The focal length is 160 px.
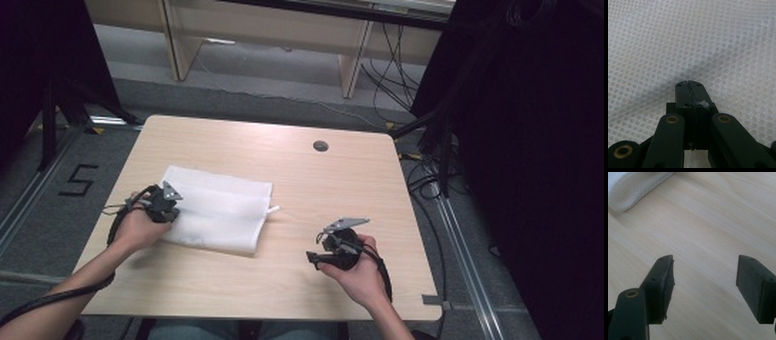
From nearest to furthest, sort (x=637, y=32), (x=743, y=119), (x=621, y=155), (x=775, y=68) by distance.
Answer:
(x=621, y=155), (x=743, y=119), (x=775, y=68), (x=637, y=32)

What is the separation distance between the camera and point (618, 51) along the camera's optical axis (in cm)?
16.0

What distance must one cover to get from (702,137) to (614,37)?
14.5 cm

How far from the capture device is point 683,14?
6.33 inches

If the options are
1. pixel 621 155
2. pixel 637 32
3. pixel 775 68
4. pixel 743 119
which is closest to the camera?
pixel 621 155

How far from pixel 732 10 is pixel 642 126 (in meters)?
0.137

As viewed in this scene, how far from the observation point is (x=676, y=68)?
147 millimetres

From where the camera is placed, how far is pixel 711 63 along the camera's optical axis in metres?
0.145

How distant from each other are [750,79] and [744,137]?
0.084 m

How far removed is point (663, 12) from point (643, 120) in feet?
0.373

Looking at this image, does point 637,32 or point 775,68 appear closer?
point 775,68

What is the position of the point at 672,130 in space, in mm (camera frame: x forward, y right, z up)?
(67, -8, -20)

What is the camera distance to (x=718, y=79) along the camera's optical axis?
0.133 m

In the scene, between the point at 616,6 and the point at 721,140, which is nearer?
the point at 721,140

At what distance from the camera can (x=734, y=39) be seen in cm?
14.9

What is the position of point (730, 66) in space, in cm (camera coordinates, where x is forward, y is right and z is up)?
(14.5, 3.4, 1.6)

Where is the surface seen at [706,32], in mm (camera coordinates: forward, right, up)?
(154, 14, 50)

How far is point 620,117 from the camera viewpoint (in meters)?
0.142

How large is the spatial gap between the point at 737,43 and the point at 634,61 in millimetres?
102

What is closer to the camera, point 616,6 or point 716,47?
point 716,47

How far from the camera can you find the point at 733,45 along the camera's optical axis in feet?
0.487

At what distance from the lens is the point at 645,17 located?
16.5 centimetres

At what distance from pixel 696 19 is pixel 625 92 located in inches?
3.97
